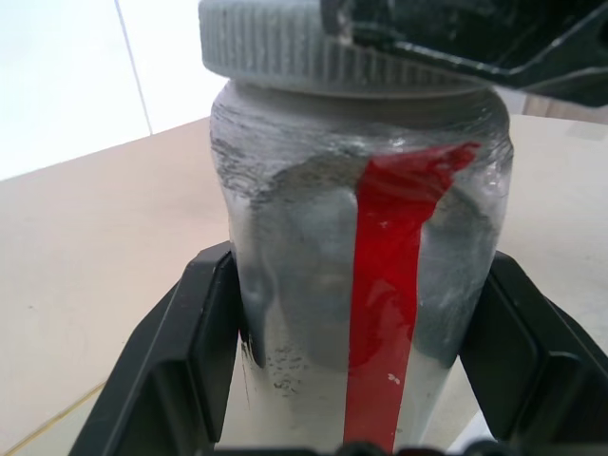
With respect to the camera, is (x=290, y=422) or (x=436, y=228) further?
(x=290, y=422)

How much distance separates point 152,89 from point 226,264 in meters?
0.63

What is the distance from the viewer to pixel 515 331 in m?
0.06

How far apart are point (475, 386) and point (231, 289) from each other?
0.181 ft

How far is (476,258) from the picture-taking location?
0.06 metres

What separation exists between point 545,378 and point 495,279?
1.9 centimetres

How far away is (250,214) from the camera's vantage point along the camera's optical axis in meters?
0.06

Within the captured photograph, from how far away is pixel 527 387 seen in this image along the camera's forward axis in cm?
6.3

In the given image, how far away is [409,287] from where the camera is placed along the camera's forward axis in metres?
0.06

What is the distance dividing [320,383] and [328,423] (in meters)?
0.01

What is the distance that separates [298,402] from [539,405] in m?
0.04

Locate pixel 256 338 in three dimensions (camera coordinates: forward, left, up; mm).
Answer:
(76, 10, -22)

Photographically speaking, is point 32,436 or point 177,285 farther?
point 32,436

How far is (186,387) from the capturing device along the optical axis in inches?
2.44

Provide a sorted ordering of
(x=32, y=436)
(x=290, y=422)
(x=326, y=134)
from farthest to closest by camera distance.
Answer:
(x=32, y=436) > (x=290, y=422) > (x=326, y=134)

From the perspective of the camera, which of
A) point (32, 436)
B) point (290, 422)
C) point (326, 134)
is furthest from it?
point (32, 436)

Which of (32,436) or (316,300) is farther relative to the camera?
(32,436)

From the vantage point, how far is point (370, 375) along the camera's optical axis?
7.0 cm

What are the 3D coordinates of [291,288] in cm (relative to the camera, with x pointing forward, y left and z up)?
(6.3, 0.2, -1.0)

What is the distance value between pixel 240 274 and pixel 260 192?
0.02 metres

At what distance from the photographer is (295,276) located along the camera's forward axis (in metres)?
0.06

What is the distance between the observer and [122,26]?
0.55m

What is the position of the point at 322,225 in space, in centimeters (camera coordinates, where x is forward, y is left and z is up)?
(5.7, -0.3, 0.1)
